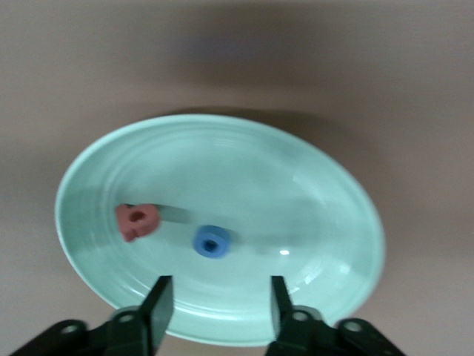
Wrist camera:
In the pointing direction, the distance still to close between the jaws and the green plate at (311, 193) is 0.009 m.
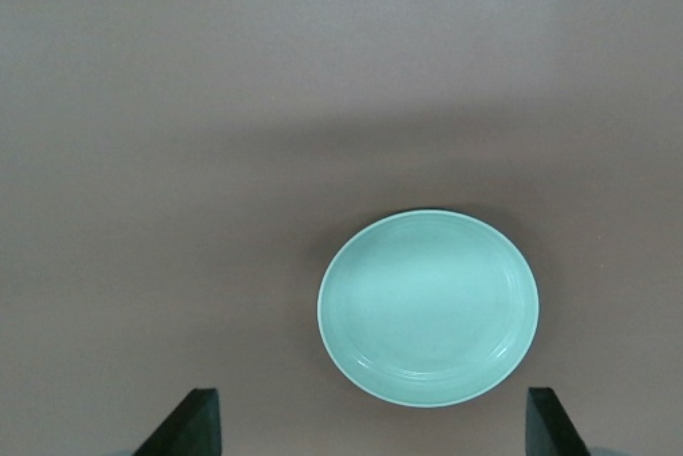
In the pointing direction, the distance still to close between the jaws and the green plate at (429, 307) is 0.317 m.
